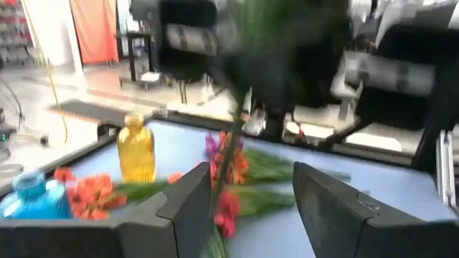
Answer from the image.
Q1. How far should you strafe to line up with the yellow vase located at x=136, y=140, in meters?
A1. Left: 0.176 m.

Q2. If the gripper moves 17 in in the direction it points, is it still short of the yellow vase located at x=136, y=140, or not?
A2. Nope.

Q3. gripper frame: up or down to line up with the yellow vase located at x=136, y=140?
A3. Down.

